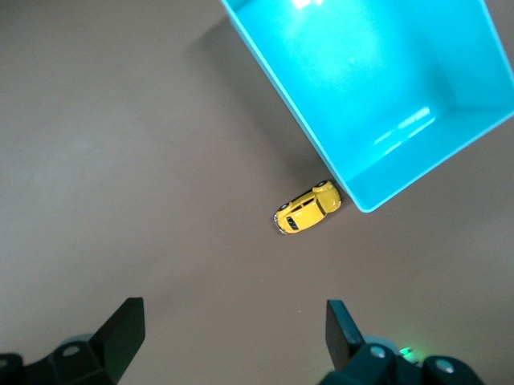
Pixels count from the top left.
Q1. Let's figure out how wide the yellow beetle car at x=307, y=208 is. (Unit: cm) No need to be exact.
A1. From the image, the width of the yellow beetle car at x=307, y=208 is estimated at 5 centimetres.

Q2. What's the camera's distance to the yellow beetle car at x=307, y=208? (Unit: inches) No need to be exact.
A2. The depth of the yellow beetle car at x=307, y=208 is 18 inches.

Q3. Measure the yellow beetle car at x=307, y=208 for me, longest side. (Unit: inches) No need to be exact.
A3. The real-world length of the yellow beetle car at x=307, y=208 comes to approximately 4 inches.

